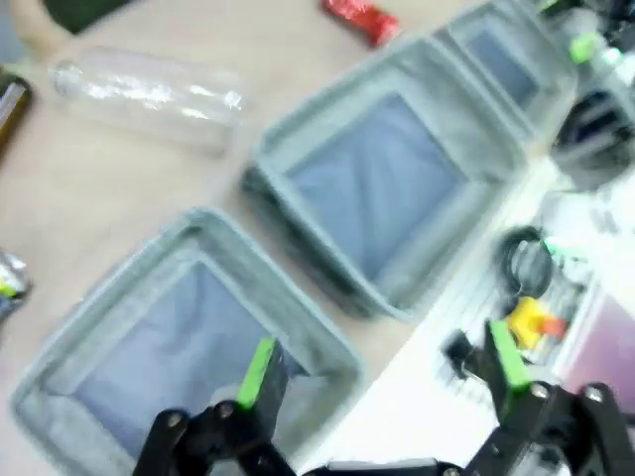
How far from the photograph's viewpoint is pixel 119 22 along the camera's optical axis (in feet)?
1.25

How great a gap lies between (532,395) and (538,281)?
69.1cm

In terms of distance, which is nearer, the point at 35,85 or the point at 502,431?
the point at 502,431

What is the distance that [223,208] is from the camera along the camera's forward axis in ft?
1.25

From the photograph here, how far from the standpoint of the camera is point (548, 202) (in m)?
0.71

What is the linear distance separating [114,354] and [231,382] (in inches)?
4.91

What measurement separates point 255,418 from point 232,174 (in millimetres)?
328

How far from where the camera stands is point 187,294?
1.139ft

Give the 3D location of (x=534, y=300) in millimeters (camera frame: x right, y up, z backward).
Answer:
(418, -111, -604)

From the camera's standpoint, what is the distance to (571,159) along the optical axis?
1618 mm

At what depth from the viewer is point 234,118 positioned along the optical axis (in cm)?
40.3

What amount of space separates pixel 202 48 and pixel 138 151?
167mm

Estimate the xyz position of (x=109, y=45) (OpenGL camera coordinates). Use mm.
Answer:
(-278, 265, -372)

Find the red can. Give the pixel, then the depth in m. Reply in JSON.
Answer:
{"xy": [361, 15], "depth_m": 0.447}

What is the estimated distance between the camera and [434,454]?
539 mm

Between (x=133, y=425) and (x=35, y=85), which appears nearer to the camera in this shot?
(x=133, y=425)

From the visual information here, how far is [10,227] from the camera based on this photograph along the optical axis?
300 mm
